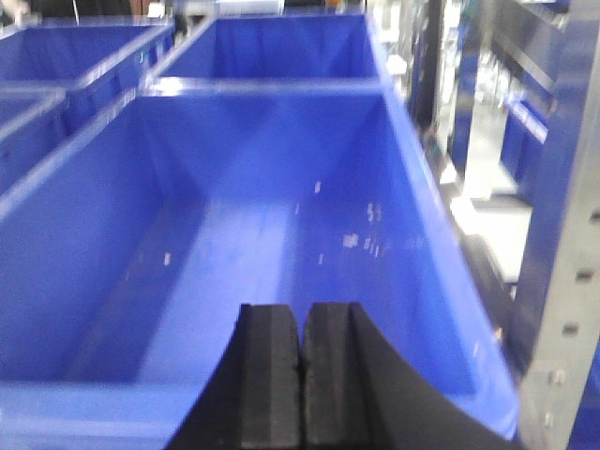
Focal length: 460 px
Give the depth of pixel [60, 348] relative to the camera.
Roughly 42.5 cm.

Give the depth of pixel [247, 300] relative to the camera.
Roughly 51.0 cm.

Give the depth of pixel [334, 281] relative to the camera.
Roughly 53.0 cm.

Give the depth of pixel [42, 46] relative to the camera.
Roughly 101.8 cm.

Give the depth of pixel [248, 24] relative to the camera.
Roughly 97.5 cm.

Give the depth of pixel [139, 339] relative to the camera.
Roughly 46.8 cm.

